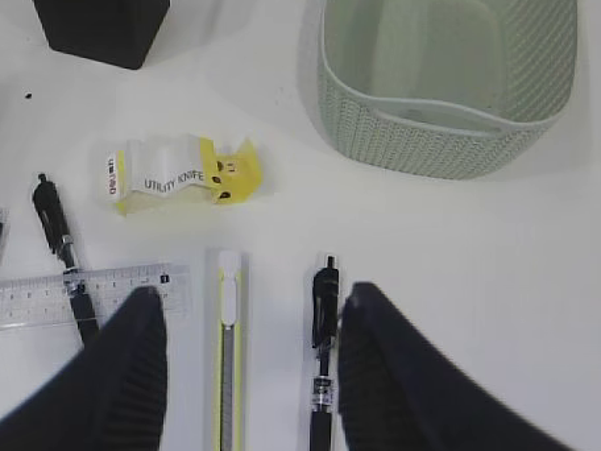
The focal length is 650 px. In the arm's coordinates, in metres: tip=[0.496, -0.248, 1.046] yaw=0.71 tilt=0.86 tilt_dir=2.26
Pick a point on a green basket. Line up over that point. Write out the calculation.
Green basket: pixel (451, 24)
Spot straight below the gripper: (234, 412)
Offset right in the image ≈ 0.175 m
Offset up in the image ≈ 0.289 m
Image right, in the arm's axes = (cos(yaw), sin(yaw)) = (cos(0.71), sin(0.71)) = (0.758, 0.652)
Image up, in the arm's axes = (-sin(yaw), cos(yaw)) = (-0.652, 0.758)
Move = offset right · image right + offset up · image up = 0.175 · (0.758, 0.652) + 0.289 · (-0.652, 0.758) = (-0.056, 0.333) m
New position = tip + move = (0.496, -0.248) + (-0.056, 0.333) = (0.440, 0.085) m
Length of the move = √((-0.056)² + 0.333²) = 0.338 m
Lined up to begin with (within 0.02 m)? 0.338 ≥ 0.02, so no
